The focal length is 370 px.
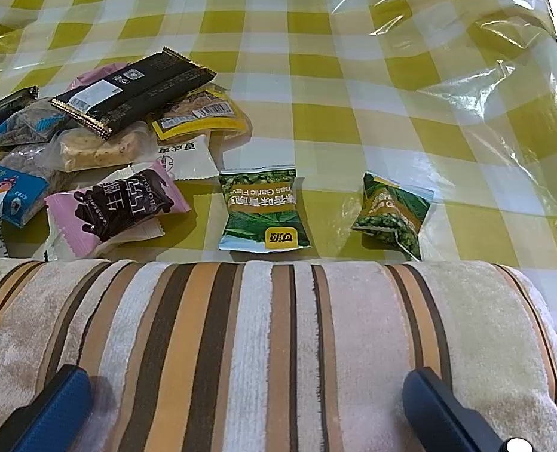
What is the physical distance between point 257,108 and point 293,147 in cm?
6.0

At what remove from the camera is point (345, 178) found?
10.47 inches

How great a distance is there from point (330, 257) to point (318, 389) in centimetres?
12.1

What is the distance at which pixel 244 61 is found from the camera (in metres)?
0.373

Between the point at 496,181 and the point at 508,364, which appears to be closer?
the point at 508,364

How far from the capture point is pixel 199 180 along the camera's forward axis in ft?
0.831

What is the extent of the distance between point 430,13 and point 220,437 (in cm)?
46.6

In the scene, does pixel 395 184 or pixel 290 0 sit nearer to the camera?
pixel 395 184

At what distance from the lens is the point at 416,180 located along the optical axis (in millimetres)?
273

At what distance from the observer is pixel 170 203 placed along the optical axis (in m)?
0.214

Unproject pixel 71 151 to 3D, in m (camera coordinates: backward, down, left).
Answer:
(-0.227, -0.056, 0.143)

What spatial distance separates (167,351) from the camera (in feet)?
0.378

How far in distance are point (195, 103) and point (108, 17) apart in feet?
1.038

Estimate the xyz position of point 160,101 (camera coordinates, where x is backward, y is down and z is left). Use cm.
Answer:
(-26.6, -9.9, 8.9)

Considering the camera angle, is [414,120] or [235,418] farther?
[414,120]

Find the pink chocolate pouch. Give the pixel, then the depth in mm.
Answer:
[121,207], 191 mm

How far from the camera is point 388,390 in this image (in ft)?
0.355

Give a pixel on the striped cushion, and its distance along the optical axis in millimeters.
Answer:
(241,400), 104 millimeters

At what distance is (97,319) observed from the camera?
123 mm
